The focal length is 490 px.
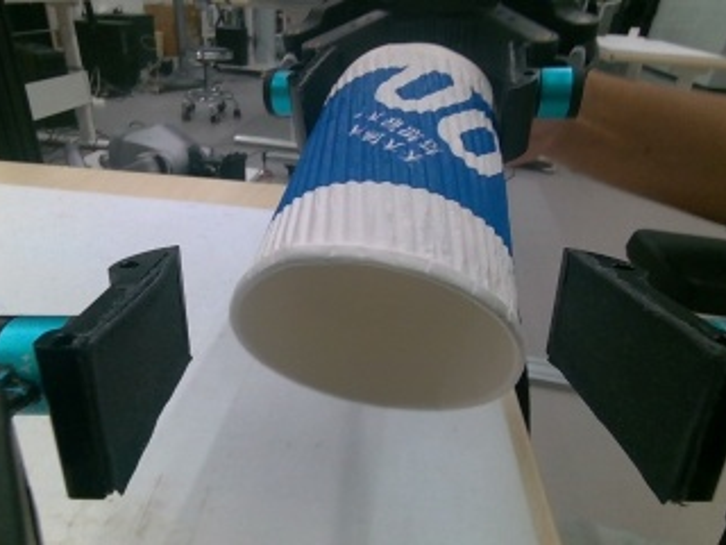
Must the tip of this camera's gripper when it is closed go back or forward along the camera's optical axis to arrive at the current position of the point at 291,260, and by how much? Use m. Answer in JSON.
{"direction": "back", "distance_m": 0.018}

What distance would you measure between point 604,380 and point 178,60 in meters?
4.403

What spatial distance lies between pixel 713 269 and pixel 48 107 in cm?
247.6

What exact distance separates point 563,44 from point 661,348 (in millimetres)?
147

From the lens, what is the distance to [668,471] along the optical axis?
0.069 metres

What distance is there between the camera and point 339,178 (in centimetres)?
10.9

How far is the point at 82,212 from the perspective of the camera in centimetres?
44.0

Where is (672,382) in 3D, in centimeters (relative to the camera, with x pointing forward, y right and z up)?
(6.8, 4.1, -1.5)

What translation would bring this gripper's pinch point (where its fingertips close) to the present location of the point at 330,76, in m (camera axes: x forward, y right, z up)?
(0.048, -0.012, 0.071)

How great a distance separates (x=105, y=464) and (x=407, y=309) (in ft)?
0.191

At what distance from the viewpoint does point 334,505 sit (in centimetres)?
21.2

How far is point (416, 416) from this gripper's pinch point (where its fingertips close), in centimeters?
16.9

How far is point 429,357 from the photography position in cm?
10.6

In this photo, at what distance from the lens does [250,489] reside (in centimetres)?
21.4

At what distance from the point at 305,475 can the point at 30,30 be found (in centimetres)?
313.3

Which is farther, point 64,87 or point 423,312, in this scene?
point 64,87

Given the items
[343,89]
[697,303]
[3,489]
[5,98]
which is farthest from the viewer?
[5,98]

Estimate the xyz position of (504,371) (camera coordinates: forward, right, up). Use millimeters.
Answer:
(105, 29, -21)

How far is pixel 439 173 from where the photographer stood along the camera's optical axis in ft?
0.362

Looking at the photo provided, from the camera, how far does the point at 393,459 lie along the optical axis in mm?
238

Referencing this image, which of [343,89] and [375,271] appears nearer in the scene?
[375,271]

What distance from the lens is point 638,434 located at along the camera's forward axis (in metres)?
0.074

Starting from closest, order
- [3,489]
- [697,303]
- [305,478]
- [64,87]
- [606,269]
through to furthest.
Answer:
[3,489], [606,269], [305,478], [697,303], [64,87]

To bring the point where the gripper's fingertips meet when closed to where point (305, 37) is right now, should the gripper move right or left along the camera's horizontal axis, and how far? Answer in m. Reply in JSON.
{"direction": "left", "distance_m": 0.023}

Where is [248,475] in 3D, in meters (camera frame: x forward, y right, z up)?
(0.220, -0.052, -0.093)

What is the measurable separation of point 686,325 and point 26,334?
0.095m
